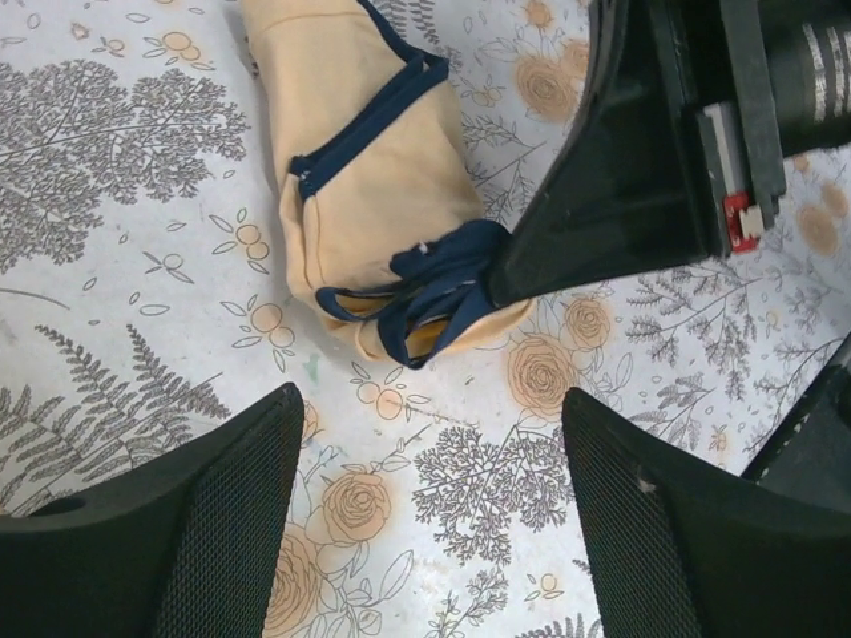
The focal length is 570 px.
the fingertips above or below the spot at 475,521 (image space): Above.
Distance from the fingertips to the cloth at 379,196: 4.7 in.
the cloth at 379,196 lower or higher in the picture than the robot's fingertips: Higher.
